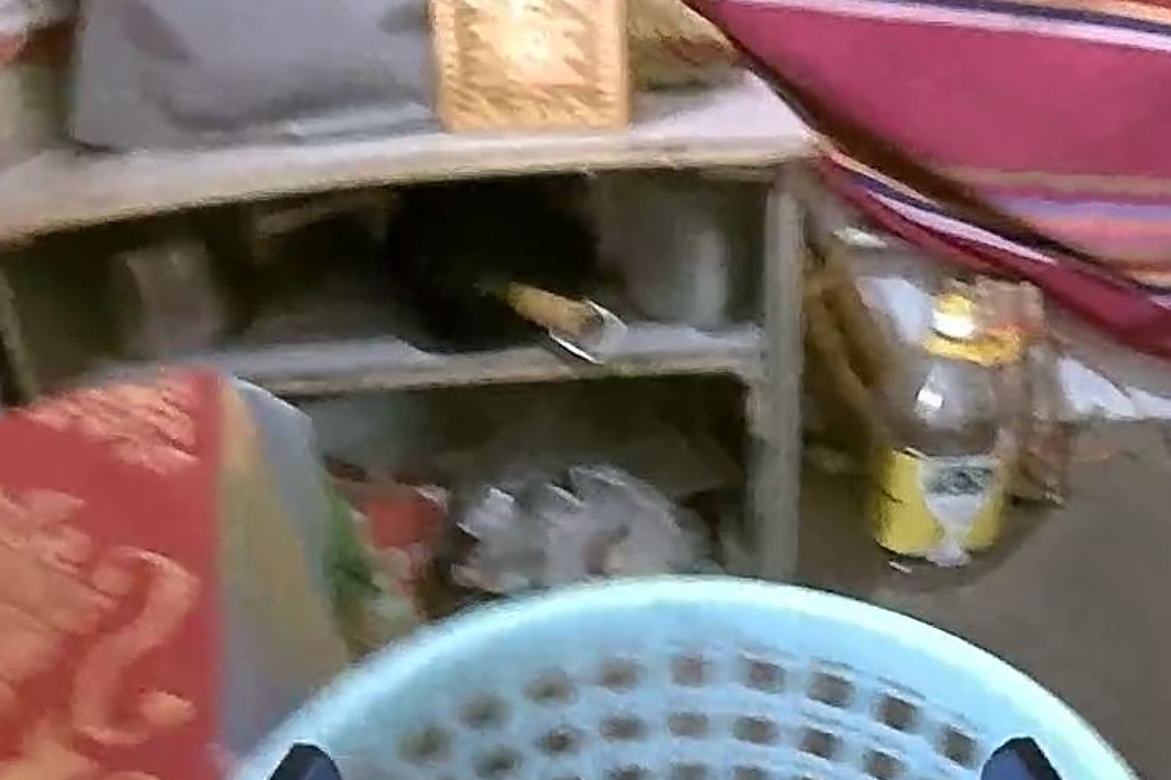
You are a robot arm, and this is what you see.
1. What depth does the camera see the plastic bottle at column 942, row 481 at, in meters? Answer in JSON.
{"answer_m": 1.016}
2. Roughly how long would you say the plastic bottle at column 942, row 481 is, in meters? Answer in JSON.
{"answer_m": 0.312}
